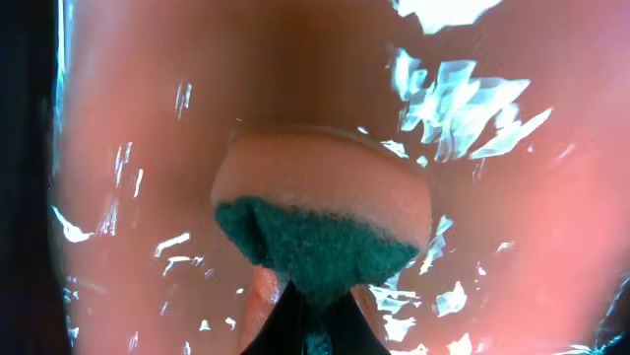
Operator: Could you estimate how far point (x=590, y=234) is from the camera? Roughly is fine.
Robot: About 9 cm from the camera.
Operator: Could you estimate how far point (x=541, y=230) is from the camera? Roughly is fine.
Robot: About 9 cm from the camera.
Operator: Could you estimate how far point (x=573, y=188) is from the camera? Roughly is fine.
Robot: About 8 cm from the camera.
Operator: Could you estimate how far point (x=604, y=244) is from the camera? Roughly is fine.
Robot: About 9 cm from the camera.
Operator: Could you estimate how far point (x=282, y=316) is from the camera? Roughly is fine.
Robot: About 7 cm from the camera.
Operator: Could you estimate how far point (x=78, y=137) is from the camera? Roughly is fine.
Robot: About 9 cm from the camera.
